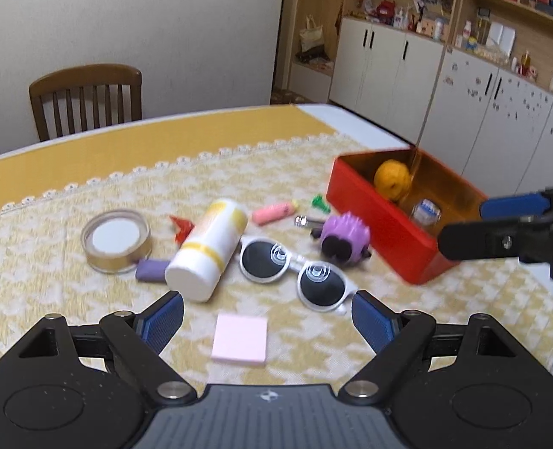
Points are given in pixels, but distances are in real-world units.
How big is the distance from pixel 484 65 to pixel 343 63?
1267 millimetres

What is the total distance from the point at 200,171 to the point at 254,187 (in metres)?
0.08

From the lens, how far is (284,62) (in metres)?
3.02

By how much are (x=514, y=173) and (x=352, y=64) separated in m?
1.56

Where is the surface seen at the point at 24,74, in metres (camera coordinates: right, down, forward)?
(-0.896, -0.536, 0.779)

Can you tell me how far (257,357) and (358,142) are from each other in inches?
19.18

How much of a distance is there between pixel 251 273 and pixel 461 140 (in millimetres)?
2072

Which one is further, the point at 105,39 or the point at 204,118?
the point at 105,39

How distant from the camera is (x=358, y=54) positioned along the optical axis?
2.30 meters

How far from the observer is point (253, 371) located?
23.3 cm

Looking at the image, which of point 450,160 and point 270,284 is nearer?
point 270,284

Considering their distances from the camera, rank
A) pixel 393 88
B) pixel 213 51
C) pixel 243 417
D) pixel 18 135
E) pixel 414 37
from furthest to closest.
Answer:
pixel 393 88
pixel 414 37
pixel 213 51
pixel 18 135
pixel 243 417

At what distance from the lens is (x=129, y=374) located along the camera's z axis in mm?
67

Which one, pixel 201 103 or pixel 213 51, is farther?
pixel 201 103

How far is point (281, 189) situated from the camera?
43.7 centimetres

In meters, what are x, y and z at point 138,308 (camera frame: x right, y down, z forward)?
(-0.123, 0.076, 0.261)

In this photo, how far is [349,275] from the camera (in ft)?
1.07

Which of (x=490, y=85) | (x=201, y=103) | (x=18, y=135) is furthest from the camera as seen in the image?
(x=490, y=85)

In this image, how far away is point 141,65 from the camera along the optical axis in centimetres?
104.6

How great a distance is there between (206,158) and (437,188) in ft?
1.20

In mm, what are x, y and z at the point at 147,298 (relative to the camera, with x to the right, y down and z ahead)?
(-118, 68, 271)

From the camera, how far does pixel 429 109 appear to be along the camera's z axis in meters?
1.96

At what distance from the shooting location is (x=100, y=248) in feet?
0.93
